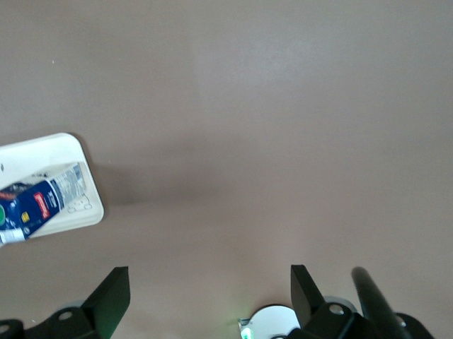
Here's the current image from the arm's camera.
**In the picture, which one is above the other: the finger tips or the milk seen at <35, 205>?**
the milk seen at <35, 205>

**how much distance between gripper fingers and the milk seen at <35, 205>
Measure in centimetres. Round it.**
approx 44 cm

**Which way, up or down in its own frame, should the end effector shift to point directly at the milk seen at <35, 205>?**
down

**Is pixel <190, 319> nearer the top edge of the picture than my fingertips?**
no

